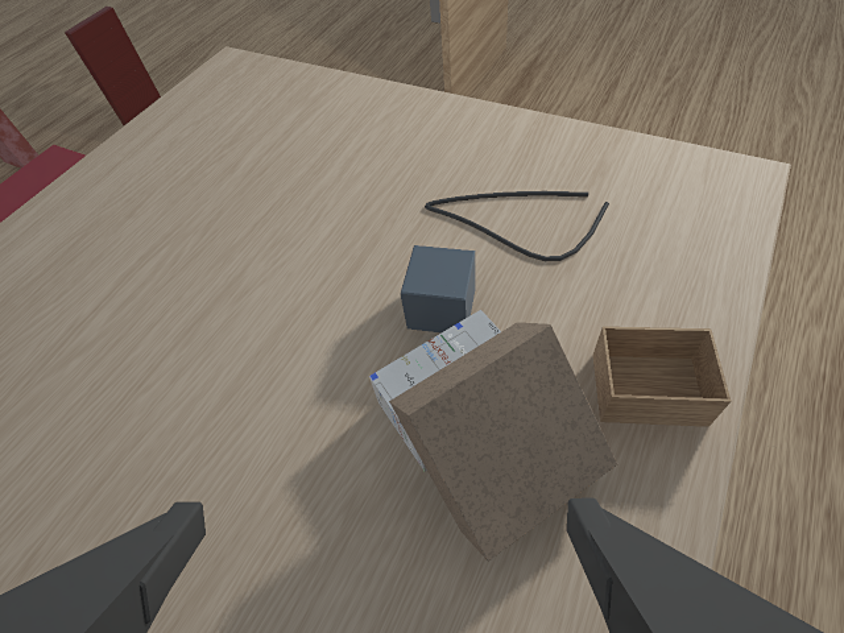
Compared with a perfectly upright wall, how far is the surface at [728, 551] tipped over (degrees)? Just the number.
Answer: 90
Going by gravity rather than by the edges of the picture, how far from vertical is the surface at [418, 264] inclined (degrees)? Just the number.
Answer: 90
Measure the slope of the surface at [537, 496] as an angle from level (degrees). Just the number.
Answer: 43
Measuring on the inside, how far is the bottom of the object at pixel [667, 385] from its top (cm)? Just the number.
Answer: 3.6
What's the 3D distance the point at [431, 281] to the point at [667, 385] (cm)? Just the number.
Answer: 18.0
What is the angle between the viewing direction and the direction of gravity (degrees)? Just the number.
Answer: 36
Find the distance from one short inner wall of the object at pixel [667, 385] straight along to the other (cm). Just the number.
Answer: 6.6
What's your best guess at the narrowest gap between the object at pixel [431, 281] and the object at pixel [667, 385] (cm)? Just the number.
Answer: 9.4
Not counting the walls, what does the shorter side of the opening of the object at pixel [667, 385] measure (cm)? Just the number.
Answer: 4.9
